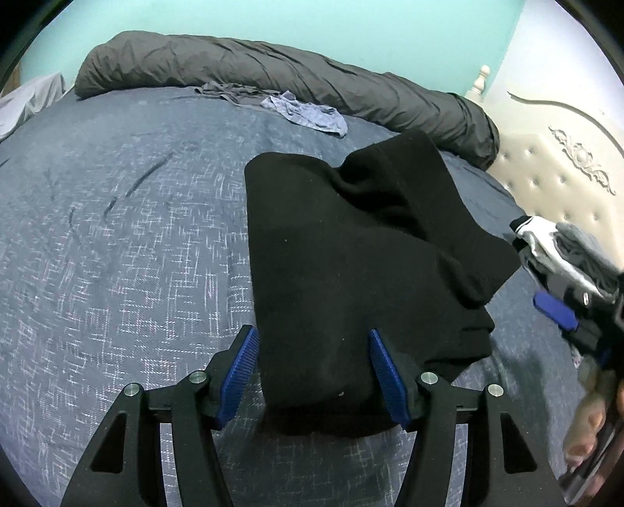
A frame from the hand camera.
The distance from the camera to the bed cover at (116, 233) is 15.9cm.
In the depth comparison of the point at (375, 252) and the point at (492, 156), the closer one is the point at (375, 252).
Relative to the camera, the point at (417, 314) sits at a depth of 13.1cm.
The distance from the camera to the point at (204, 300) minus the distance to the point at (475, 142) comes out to -54.1cm.
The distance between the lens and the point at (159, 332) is 13.0cm.
